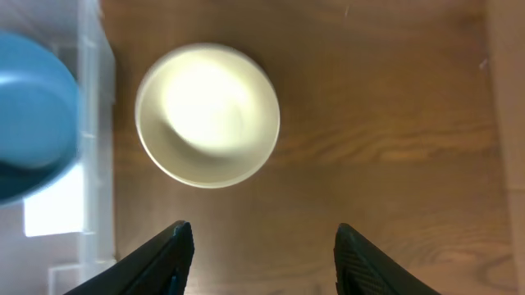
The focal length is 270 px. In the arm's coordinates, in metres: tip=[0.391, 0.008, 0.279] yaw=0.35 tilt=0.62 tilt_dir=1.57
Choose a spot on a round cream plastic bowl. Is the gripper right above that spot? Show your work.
Round cream plastic bowl: at (207, 115)
Where the gripper would land: (211, 201)
Error right in the image ~ -0.010 m
Error up in the image ~ 0.122 m
Image right, in the arm's axes = (cos(yaw), sin(yaw)) = (cos(0.35), sin(0.35)) = (0.939, 0.343)
Image up, in the arm's axes = (-sin(yaw), cos(yaw)) = (-0.343, 0.939)
Move = error right * image right + error up * image up = -0.010 * (0.939, 0.343) + 0.122 * (-0.343, 0.939) = (-0.051, 0.111) m
Target = tip + move = (0.391, 0.008) + (-0.051, 0.111) = (0.340, 0.119) m
Length of the move = sqrt((-0.051)**2 + 0.111**2) = 0.122 m
Lined up (within 0.02 m)? 0.122 >= 0.02, so no
